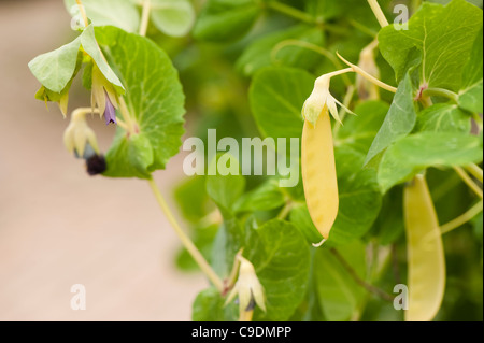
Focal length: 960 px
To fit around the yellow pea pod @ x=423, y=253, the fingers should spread 0.016 meters.
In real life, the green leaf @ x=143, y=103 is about 0.063 meters long.
